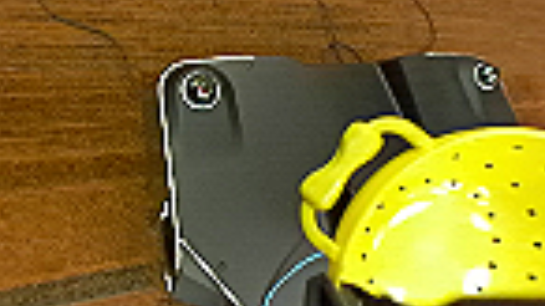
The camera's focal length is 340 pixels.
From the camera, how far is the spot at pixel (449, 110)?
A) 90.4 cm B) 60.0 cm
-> B
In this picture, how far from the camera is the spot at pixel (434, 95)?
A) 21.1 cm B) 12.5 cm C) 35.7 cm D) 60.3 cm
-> D
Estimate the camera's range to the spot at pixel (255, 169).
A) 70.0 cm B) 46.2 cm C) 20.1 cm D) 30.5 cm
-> B
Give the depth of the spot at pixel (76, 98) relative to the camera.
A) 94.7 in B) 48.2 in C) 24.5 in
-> C
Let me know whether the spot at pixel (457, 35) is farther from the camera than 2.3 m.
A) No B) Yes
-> A
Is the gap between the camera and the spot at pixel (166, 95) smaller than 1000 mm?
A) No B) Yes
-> B
